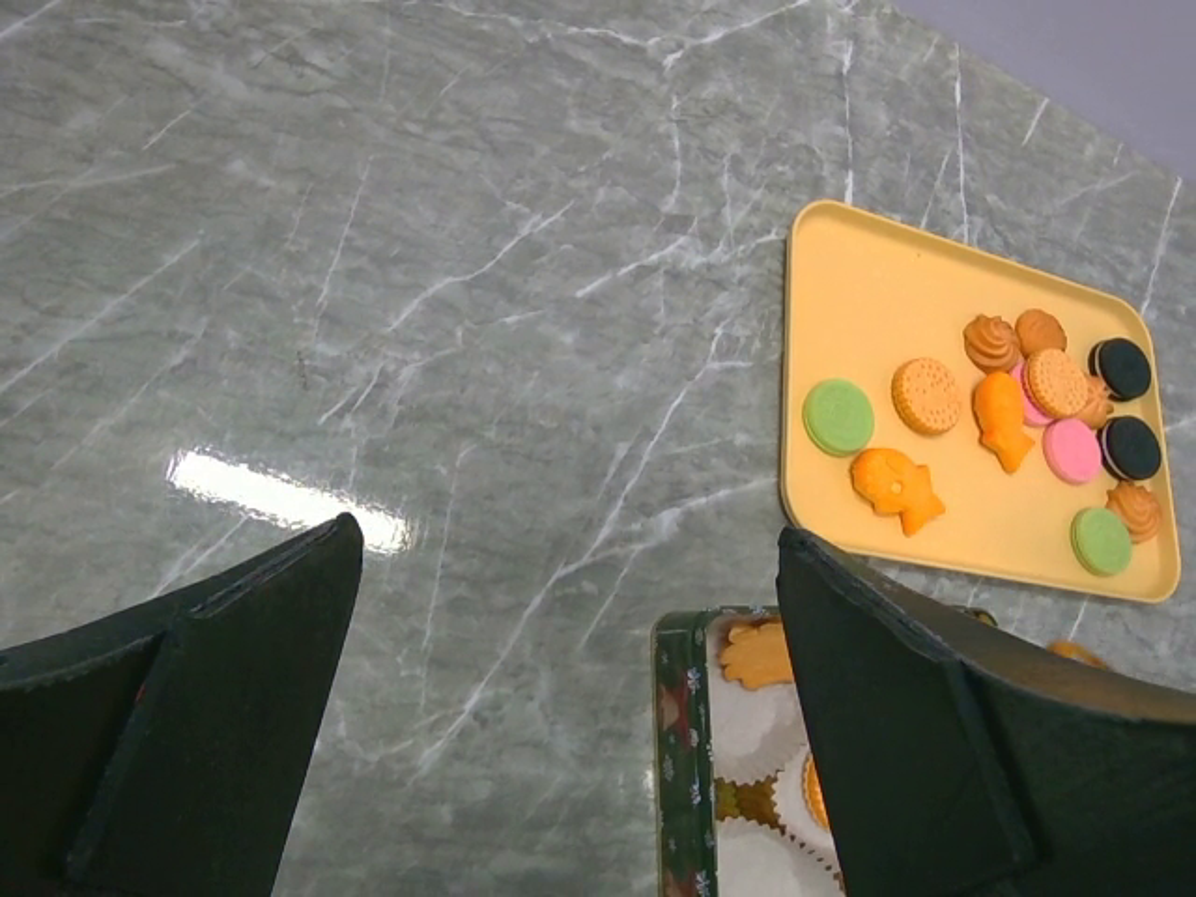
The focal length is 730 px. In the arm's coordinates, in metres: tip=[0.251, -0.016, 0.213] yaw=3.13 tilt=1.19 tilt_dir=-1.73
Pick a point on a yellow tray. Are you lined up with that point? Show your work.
Yellow tray: pixel (882, 294)
Going straight down, the gripper lands at: (428, 609)
Offset right in the image ~ 0.272 m
Offset up in the image ~ 0.209 m
Image right, in the arm's axes = (cos(yaw), sin(yaw)) = (cos(3.13), sin(3.13)) = (-1.000, 0.012)
Image up, in the arm's axes = (-sin(yaw), cos(yaw)) = (-0.012, -1.000)
Move = offset right * image right + offset up * image up = 0.272 * (-1.000, 0.012) + 0.209 * (-0.012, -1.000) = (-0.275, -0.206) m
Goal = tip + move = (0.251, -0.016) + (-0.275, -0.206) = (-0.024, -0.222) m
Length of the move = sqrt((-0.275)**2 + (-0.206)**2) = 0.344 m
Lined up (within 0.02 m)? 0.344 >= 0.02, so no
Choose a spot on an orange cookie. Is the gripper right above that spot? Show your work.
Orange cookie: pixel (927, 402)
Going straight down, the gripper lands at: (428, 609)
Offset right in the image ~ 0.287 m
Offset up in the image ~ 0.134 m
Image right, in the arm's axes = (cos(yaw), sin(yaw)) = (cos(3.13), sin(3.13)) = (-1.000, 0.012)
Image up, in the arm's axes = (-sin(yaw), cos(yaw)) = (-0.012, -1.000)
Move = offset right * image right + offset up * image up = 0.287 * (-1.000, 0.012) + 0.134 * (-0.012, -1.000) = (-0.289, -0.131) m
Goal = tip + move = (0.251, -0.016) + (-0.289, -0.131) = (-0.038, -0.147) m
Length of the move = sqrt((-0.289)**2 + (-0.131)**2) = 0.317 m
Lined up (within 0.02 m)? 0.317 >= 0.02, so no
